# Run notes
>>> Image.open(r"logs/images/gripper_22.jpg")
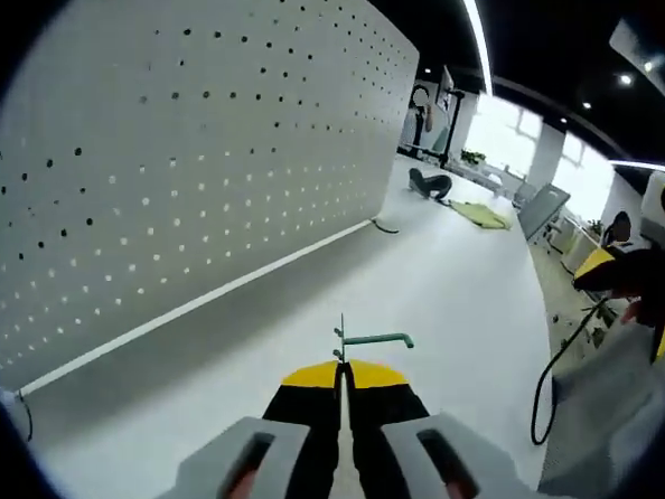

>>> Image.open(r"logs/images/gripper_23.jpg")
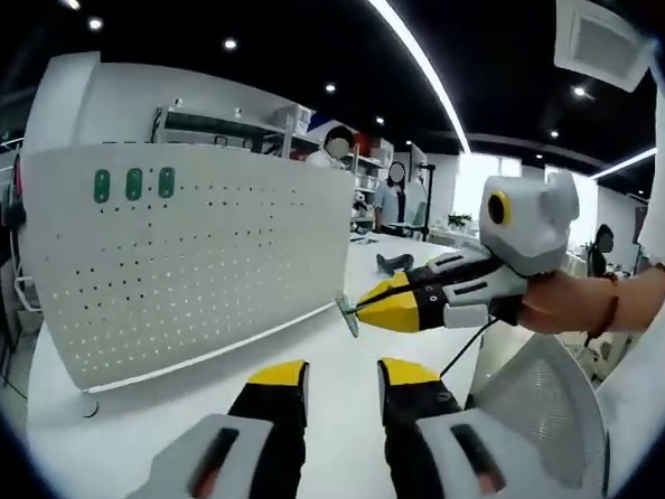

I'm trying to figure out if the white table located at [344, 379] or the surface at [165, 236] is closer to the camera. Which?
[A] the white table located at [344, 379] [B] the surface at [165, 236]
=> B
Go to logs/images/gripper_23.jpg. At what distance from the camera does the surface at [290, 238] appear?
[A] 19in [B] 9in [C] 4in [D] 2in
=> A
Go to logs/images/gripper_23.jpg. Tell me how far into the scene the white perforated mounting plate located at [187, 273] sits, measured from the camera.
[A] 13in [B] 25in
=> A
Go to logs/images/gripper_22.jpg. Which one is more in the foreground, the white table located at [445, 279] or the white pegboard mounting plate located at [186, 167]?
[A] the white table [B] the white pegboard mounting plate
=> B
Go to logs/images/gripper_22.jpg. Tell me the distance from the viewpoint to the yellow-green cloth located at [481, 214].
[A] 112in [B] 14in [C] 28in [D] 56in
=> C
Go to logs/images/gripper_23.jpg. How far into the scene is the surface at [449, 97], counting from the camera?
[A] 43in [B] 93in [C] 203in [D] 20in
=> B
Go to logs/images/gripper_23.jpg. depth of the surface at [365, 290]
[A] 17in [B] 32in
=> B
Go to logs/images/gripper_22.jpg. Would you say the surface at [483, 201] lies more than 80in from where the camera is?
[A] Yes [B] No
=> B
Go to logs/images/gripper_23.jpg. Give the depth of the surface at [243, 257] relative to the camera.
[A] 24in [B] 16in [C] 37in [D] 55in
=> B
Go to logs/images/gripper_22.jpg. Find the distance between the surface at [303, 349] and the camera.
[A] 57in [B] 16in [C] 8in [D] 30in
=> C
